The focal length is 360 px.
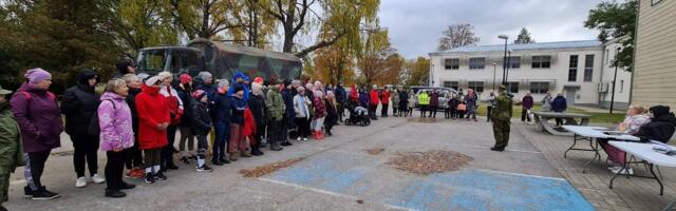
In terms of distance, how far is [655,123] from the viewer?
21.7 ft

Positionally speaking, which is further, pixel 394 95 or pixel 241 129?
pixel 394 95

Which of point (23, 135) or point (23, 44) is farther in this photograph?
point (23, 44)

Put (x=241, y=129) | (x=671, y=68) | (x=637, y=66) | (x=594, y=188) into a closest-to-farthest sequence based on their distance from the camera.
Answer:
(x=594, y=188), (x=241, y=129), (x=671, y=68), (x=637, y=66)

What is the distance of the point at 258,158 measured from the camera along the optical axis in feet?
22.9

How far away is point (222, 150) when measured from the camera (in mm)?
6426

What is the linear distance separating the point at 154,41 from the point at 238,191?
1591cm

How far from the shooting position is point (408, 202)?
4656 mm

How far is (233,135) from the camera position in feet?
21.8

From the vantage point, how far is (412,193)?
5016 millimetres

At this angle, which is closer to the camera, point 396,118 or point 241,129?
point 241,129

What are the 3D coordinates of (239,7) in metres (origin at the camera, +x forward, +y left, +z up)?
(21.11, 5.83, 5.77)

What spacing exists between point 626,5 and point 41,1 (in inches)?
1309

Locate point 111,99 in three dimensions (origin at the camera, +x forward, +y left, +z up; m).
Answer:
(4.41, 2.79, 0.07)

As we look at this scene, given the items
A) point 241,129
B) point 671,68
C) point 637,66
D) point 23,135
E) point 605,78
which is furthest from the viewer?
point 605,78

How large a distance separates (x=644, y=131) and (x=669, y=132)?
375 millimetres

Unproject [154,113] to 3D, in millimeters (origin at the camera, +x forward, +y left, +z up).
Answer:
(4965, 2545, -110)

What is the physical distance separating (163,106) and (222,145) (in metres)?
1.56

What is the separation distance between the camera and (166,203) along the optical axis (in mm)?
4297

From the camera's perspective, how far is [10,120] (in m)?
3.60

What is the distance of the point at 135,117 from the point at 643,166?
381 inches

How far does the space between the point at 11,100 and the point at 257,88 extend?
384 cm

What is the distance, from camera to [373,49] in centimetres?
2094
